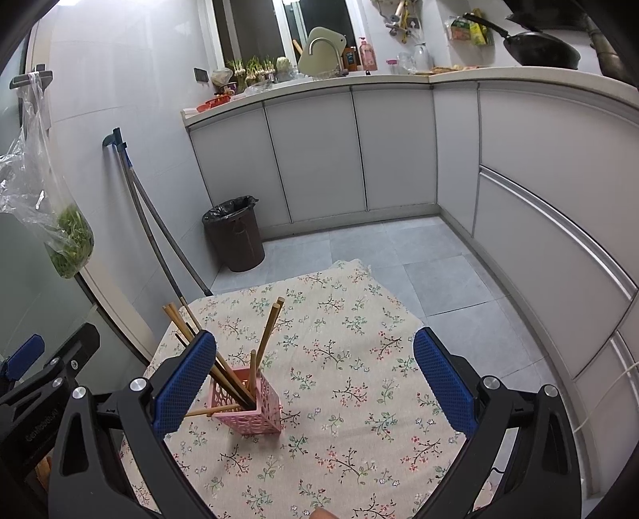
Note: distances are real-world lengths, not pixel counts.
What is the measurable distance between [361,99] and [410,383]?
1.107m

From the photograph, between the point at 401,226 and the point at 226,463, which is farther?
the point at 401,226

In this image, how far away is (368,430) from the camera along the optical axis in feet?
0.955

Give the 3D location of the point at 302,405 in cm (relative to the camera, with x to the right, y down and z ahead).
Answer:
(-2.0, 22.5, 34.6)

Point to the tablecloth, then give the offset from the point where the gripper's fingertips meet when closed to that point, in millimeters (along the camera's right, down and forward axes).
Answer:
[339,359], offset (41, 129, 272)

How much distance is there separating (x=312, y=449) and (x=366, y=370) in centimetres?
15.8

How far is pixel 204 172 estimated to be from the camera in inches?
43.91

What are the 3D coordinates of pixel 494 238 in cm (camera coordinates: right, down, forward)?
(66.8, -9.4, 74.1)

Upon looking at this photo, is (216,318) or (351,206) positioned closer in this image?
(216,318)

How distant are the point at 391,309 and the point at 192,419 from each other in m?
0.443

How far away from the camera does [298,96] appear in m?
0.918

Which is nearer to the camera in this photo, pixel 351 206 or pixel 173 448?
pixel 173 448

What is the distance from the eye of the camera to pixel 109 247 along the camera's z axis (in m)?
0.517

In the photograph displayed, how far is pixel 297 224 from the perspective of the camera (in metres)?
1.308

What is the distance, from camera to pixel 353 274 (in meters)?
0.572

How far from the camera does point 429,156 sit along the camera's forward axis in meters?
1.068

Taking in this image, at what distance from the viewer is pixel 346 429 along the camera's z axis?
0.982 feet

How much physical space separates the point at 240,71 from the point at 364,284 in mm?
1639
